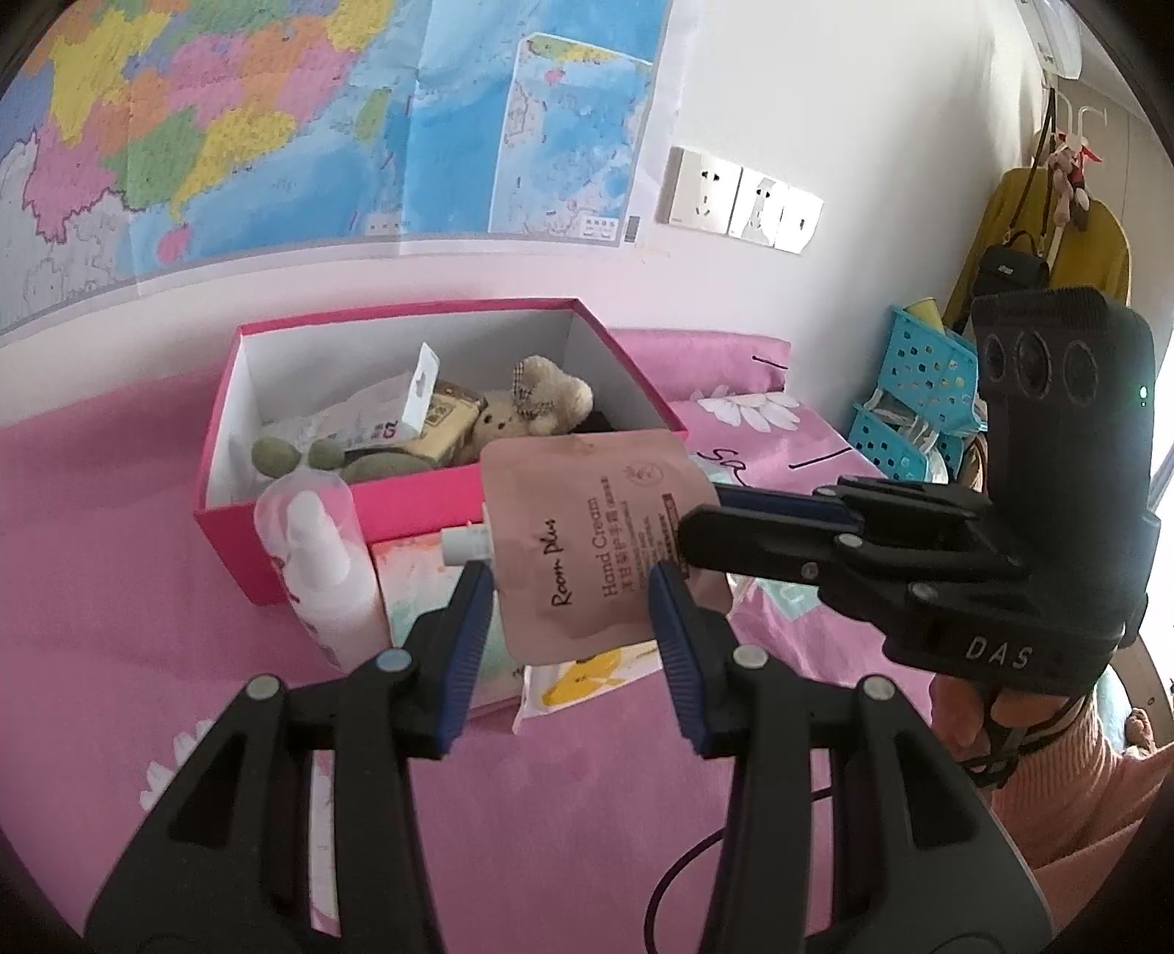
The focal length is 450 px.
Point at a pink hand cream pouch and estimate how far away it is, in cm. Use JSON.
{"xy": [585, 511], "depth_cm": 12.9}
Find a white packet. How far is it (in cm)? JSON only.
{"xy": [385, 415], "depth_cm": 26.9}
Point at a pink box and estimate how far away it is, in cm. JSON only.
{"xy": [287, 365], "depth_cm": 30.2}
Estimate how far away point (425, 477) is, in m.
0.208
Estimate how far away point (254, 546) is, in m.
0.186
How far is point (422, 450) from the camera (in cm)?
27.1
